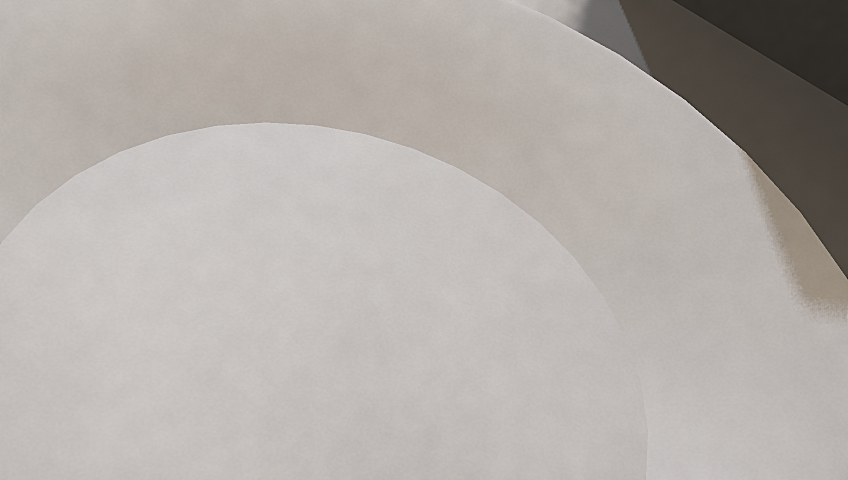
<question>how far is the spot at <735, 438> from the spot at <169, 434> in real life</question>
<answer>12.0 cm.</answer>
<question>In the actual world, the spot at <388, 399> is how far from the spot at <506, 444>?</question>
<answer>2.6 cm.</answer>
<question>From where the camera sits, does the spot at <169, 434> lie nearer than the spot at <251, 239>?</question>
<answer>Yes.</answer>
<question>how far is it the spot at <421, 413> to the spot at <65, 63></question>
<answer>12.0 cm.</answer>
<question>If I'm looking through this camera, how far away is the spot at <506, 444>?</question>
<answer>24.0 cm.</answer>
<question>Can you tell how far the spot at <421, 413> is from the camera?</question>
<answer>24.0 cm.</answer>
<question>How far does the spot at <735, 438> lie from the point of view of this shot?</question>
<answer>24.8 cm.</answer>
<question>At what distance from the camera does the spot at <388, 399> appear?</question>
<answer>24.1 cm.</answer>
